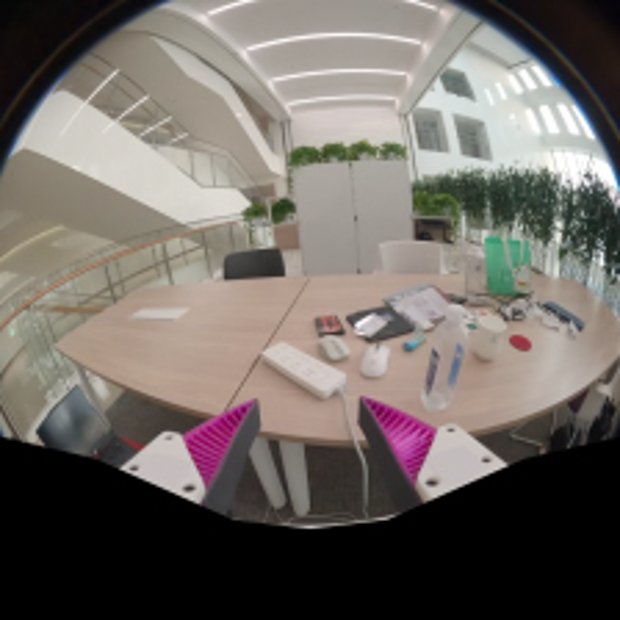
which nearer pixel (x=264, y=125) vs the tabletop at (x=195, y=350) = The tabletop at (x=195, y=350).
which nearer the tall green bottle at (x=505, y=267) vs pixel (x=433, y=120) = The tall green bottle at (x=505, y=267).
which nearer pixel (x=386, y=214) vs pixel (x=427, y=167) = Pixel (x=386, y=214).
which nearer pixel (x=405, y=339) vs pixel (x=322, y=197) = Pixel (x=405, y=339).
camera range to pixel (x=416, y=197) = 2.85 meters.
